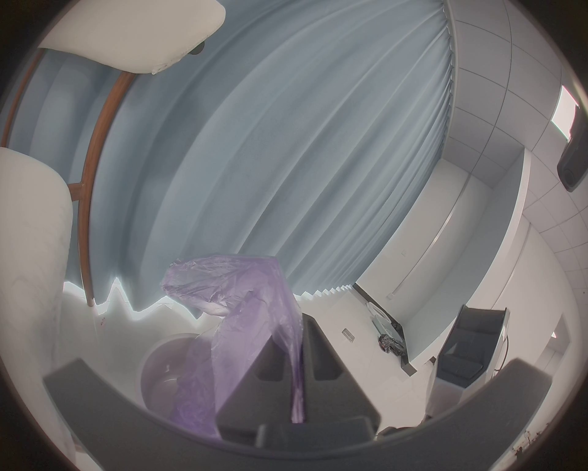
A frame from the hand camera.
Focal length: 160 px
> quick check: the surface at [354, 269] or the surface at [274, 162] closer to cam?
Weighing the surface at [354, 269] against the surface at [274, 162] for camera distance, the nearer is the surface at [274, 162].
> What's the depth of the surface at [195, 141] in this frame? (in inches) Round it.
The surface at [195, 141] appears at a camera distance of 9 in.
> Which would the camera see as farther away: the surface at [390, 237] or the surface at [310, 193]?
In terms of distance to the camera, between the surface at [390, 237] and the surface at [310, 193] the larger belongs to the surface at [390, 237].
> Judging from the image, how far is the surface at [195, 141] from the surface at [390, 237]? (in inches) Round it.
The distance from the surface at [195, 141] to the surface at [390, 237] is 99 in.
